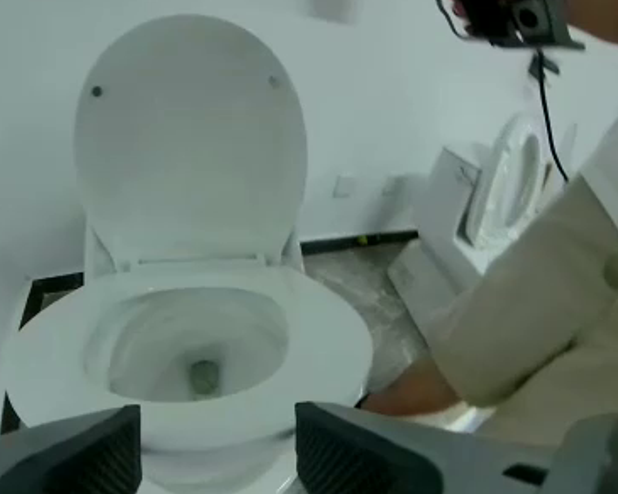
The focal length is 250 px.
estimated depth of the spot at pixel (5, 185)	38.0 centimeters.
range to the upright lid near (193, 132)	34.2 centimeters.
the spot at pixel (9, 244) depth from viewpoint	45.8 centimeters.
